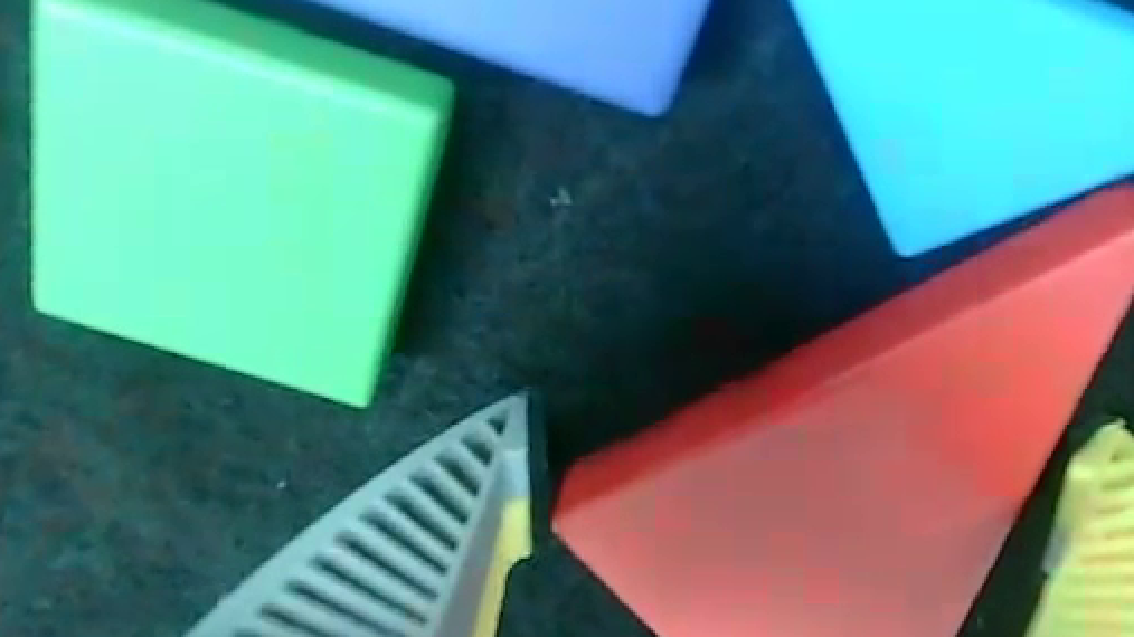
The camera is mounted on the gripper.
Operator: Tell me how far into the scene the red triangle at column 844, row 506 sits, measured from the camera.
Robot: Somewhere near 10.9cm.
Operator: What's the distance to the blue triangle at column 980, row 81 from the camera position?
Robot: I'd estimate 8.2cm.
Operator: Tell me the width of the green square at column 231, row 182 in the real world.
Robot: My estimate is 3.5cm.
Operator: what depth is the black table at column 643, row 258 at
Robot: The depth is 10.7cm.
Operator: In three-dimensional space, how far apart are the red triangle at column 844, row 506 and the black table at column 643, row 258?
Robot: roughly 3.5cm
